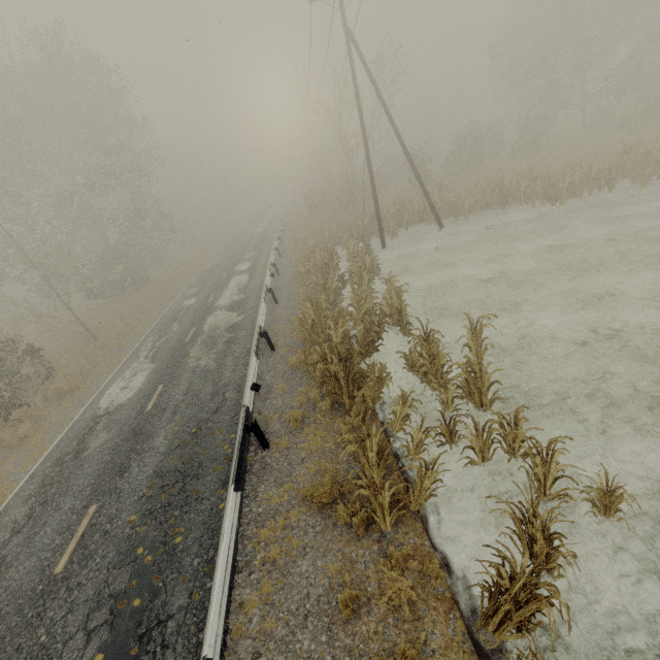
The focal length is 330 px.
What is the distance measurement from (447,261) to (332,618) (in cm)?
1496

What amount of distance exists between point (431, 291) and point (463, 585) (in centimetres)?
1100

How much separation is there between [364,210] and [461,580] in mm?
24865

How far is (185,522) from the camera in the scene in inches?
273

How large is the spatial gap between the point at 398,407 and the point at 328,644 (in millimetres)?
4231

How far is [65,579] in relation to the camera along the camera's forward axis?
6555 mm

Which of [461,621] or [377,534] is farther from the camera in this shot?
[377,534]

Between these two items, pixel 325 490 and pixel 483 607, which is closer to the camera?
pixel 483 607

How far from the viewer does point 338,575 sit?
5.37 m

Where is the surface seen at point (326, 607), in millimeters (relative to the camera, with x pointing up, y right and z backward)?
(-4247, -55, -5043)

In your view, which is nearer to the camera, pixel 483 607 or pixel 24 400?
pixel 483 607

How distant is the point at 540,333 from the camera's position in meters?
9.84

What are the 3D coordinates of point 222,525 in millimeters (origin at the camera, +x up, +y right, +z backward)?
(-3942, -2174, -6656)

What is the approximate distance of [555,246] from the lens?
46.3 feet

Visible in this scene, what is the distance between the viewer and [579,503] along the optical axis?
226 inches

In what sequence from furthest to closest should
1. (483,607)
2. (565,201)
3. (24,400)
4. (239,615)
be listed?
(565,201)
(24,400)
(239,615)
(483,607)

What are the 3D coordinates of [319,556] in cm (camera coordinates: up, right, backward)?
(-393, -19, -573)

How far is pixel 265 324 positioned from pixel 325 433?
8.15 meters

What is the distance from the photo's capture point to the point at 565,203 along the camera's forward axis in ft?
58.2

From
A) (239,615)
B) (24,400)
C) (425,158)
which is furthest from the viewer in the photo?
(425,158)
